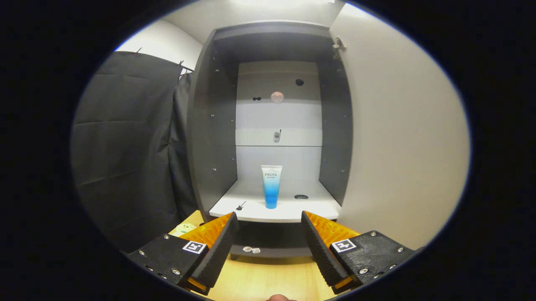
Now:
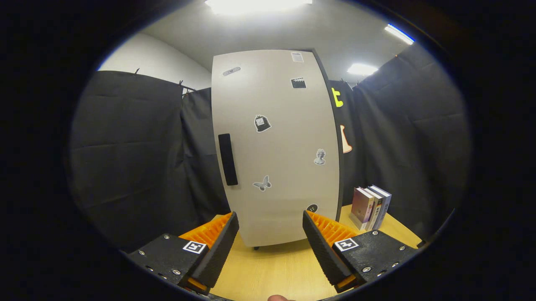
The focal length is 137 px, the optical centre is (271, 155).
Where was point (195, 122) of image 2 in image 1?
[188, 102]
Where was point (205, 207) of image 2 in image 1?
[186, 198]
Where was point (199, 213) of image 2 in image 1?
[179, 205]
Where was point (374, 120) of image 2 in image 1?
hidden
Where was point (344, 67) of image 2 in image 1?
hidden
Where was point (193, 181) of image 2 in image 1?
[175, 169]
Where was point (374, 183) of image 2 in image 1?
hidden
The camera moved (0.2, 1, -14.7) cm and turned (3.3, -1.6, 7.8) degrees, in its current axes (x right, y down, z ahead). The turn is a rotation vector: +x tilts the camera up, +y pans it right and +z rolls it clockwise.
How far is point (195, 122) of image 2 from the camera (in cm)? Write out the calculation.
In image 1: (188, 102)
Lens distortion: too large to triangulate
Depth: about 94.8 cm
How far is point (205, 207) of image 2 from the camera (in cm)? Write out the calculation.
In image 1: (186, 198)
Lens distortion: too large to triangulate
Depth: about 86.8 cm
